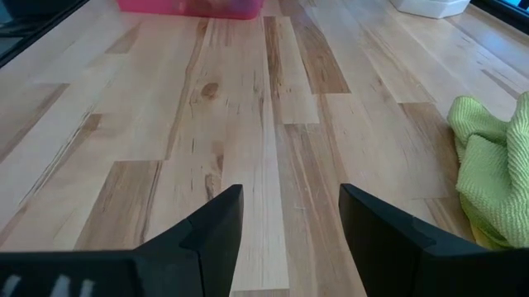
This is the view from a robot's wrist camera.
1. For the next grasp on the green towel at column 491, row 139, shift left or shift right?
right
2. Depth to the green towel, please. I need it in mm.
207 mm
